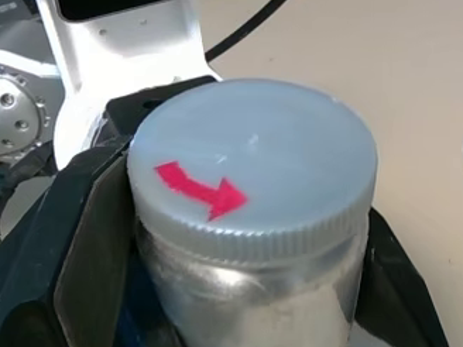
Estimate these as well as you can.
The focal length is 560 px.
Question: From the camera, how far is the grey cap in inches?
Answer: 4.6

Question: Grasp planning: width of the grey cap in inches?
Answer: 2.0

